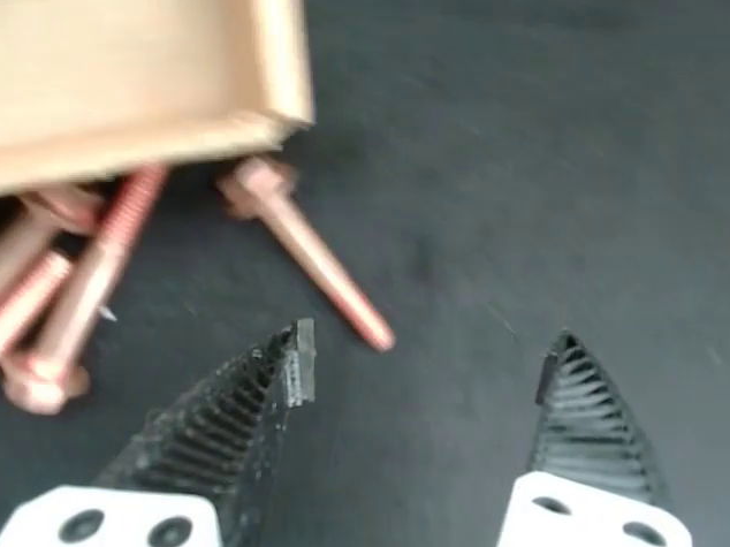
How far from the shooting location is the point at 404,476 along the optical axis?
0.602 feet

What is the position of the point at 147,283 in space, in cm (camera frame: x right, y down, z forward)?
(-6.1, 0.3, 14.8)

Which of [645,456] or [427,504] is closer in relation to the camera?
[645,456]

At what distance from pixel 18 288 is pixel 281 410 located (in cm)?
7.5

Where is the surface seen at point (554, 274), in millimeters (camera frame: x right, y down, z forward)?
(64, 0, 178)

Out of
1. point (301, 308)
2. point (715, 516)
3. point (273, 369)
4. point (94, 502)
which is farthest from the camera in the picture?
point (715, 516)

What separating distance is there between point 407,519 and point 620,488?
4.82 inches

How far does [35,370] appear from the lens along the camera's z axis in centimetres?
13.3

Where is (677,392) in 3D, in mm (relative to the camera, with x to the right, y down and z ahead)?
(119, 45, 204)

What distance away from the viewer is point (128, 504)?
74 millimetres

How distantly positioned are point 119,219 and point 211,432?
69 mm

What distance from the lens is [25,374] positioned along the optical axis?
0.437 ft

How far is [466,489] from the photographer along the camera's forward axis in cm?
19.1

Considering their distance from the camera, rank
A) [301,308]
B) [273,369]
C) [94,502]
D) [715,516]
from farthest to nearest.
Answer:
[715,516] > [301,308] > [273,369] > [94,502]

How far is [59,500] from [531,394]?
0.501ft

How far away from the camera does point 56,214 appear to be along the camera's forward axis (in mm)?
129

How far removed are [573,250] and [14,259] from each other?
0.541 ft

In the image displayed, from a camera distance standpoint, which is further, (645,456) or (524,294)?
(524,294)

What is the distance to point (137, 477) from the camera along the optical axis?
0.269ft

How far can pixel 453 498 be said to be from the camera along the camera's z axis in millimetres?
191

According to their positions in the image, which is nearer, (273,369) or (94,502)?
(94,502)

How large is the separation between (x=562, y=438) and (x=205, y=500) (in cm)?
5.9

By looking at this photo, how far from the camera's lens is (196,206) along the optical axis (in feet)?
0.481
